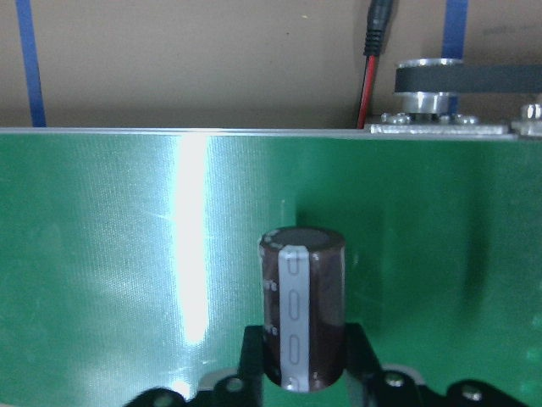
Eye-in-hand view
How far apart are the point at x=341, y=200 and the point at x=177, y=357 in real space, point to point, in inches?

The 3D distance between the point at x=341, y=200 and the point at x=177, y=357 comes to 4.4 inches.

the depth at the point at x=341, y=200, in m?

Along the camera's viewing axis, the point at x=341, y=200 is 0.157 metres out.

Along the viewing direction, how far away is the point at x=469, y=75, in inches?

The point at x=469, y=75 has a depth from the camera of 5.9 inches.

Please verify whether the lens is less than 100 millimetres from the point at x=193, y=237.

No.

